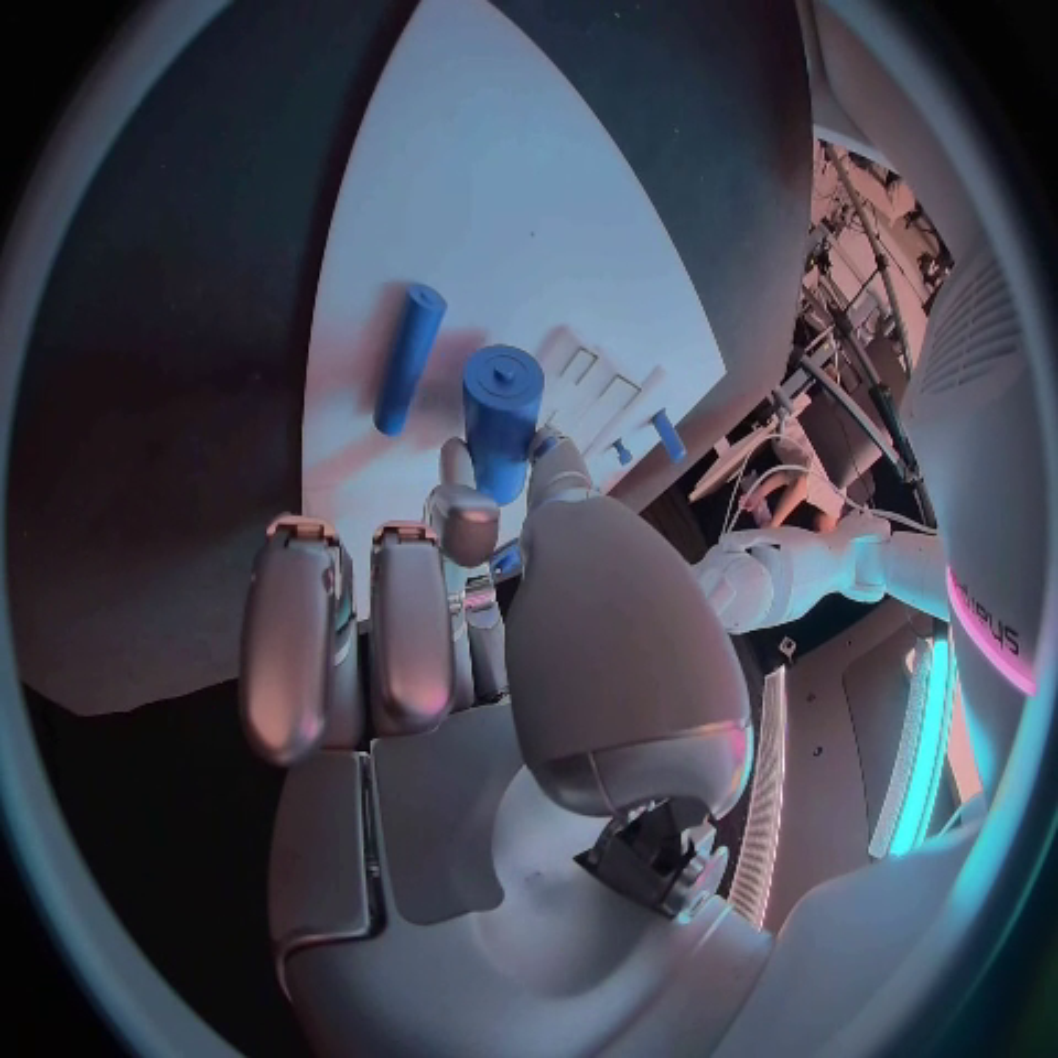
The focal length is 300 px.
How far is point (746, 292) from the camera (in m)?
0.179
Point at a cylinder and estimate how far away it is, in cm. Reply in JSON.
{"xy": [424, 309], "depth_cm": 8.3}
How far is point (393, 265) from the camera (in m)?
0.076
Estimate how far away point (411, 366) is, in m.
0.096
